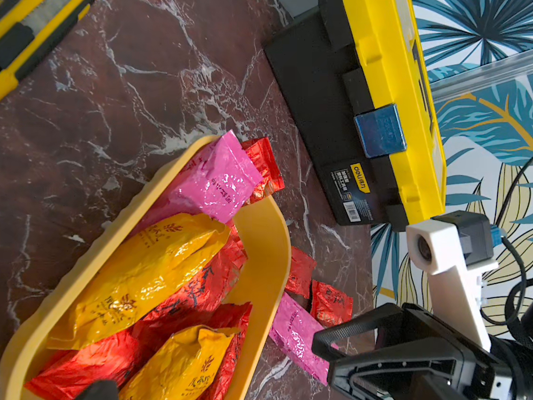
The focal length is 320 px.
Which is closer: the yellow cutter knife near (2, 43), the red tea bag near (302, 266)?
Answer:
The yellow cutter knife is closer to the camera.
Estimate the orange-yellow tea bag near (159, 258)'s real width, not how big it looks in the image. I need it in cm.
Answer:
It's about 3.9 centimetres across.
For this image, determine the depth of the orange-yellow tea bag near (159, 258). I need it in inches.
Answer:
Depth: 7.5 inches.
